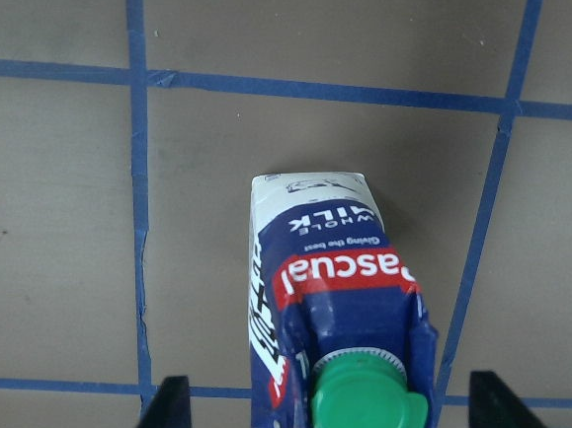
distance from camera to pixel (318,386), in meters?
0.14
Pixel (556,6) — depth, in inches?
11
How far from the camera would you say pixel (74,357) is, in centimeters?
36
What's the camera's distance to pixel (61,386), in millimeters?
365
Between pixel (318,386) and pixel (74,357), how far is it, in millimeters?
283
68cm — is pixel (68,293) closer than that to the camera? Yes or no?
yes
